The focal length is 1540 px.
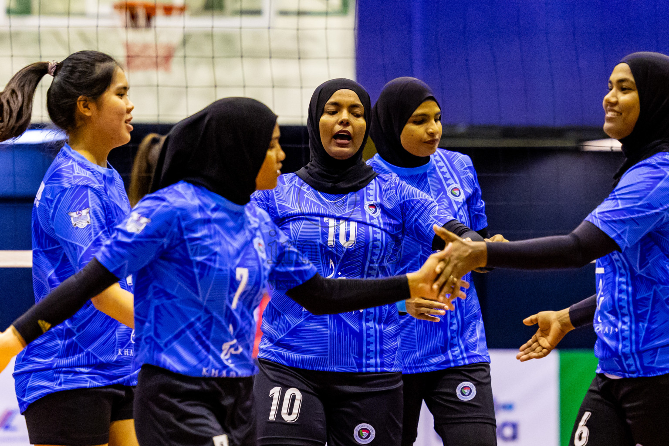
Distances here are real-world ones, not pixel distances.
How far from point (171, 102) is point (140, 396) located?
10175 mm

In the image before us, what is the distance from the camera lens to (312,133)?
6426 millimetres

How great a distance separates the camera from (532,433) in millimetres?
8969

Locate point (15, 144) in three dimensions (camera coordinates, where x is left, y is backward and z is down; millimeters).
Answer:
(2346, -11273, -577)

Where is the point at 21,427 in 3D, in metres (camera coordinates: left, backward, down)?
(1.77, -8.65, 1.15)

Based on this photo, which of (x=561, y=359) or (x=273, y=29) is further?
(x=273, y=29)

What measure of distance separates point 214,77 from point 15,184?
12.3 feet

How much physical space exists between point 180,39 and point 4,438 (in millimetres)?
6474

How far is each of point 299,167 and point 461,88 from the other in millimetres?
1747

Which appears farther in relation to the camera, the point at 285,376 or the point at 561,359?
the point at 561,359

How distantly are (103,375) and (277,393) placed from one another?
2.19 ft

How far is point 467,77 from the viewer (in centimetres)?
1227

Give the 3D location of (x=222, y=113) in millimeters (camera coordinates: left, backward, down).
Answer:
(317, -4359, -310)

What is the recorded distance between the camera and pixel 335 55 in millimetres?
14328

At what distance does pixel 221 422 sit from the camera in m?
4.29

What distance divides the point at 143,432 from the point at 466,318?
8.67ft

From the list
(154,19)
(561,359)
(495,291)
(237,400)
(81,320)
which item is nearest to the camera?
(237,400)

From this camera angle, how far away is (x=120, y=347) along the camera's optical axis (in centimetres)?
536

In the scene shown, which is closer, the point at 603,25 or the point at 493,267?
the point at 493,267

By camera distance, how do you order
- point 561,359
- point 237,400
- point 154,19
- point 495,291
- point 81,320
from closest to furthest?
point 237,400 → point 81,320 → point 561,359 → point 495,291 → point 154,19

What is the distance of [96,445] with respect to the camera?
512 centimetres

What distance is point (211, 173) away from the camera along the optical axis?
435 cm

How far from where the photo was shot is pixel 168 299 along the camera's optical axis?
164 inches
